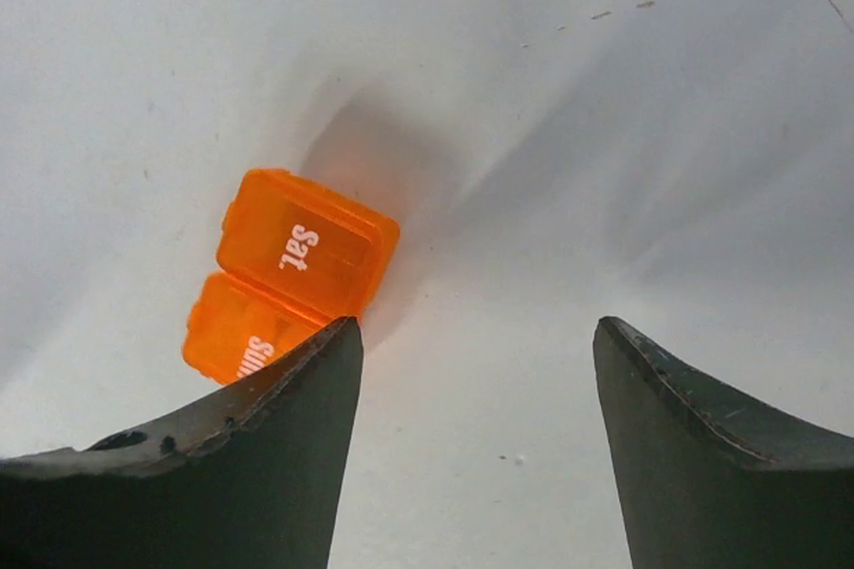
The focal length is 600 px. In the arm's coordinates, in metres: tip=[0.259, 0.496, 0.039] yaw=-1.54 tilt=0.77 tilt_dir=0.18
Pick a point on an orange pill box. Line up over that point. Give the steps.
Orange pill box: pixel (304, 251)
Going straight down, the gripper lands at: (488, 313)
Offset right in the picture ≈ -0.041 m
Offset up in the picture ≈ 0.019 m
Picture right, in the arm's axes = (cos(yaw), sin(yaw)) = (cos(-1.54), sin(-1.54)) = (0.031, -1.000)
Picture up, in the arm's axes = (-sin(yaw), cos(yaw)) = (1.000, 0.031)
Move = offset right × picture right + offset up × picture up = -0.041 × (0.031, -1.000) + 0.019 × (1.000, 0.031) = (0.018, 0.042) m
Target = tip + move = (0.259, 0.496) + (0.018, 0.042) = (0.277, 0.538) m
Distance to move = √(0.018² + 0.042²) = 0.046 m
Lined up before the move (within 0.02 m)? 0.046 ≥ 0.02, so no
